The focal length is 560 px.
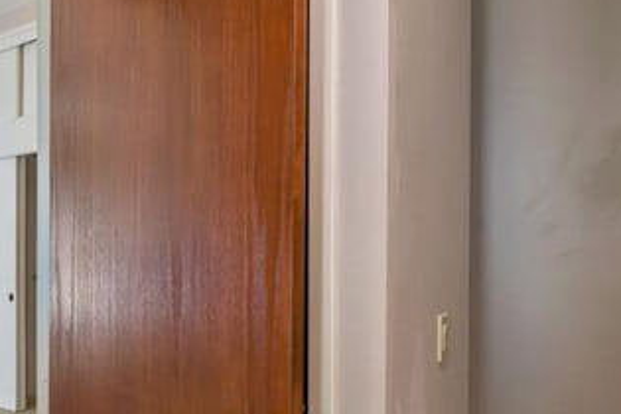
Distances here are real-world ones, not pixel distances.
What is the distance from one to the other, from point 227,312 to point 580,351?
5.55 feet

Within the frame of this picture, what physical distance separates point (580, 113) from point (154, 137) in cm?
173

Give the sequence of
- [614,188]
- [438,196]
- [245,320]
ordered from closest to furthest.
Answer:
[245,320]
[438,196]
[614,188]

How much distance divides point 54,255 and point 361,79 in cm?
90

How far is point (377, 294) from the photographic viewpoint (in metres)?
1.07

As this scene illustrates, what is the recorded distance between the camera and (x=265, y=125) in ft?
3.34

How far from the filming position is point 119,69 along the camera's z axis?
1.27 m

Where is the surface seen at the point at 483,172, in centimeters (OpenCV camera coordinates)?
(70, -13, 242)

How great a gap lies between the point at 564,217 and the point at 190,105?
1682 mm

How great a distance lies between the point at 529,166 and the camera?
2.34 metres

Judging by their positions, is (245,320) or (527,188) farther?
(527,188)

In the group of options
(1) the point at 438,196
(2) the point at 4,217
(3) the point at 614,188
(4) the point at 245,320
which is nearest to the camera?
(4) the point at 245,320

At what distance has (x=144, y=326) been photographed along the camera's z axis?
3.87 ft

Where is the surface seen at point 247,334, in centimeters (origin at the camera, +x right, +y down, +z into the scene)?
(-12, 24, 102)

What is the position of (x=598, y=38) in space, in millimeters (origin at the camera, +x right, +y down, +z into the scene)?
(1046, -610, 2264)

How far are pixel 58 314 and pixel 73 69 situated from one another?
2.04 feet

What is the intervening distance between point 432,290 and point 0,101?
4161mm

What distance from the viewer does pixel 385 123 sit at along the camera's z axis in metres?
1.09

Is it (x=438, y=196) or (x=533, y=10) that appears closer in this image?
(x=438, y=196)

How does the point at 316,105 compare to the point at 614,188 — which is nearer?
the point at 316,105

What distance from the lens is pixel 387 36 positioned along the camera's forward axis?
110 cm

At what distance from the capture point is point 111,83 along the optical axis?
1284 mm

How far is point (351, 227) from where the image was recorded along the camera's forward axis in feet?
3.59
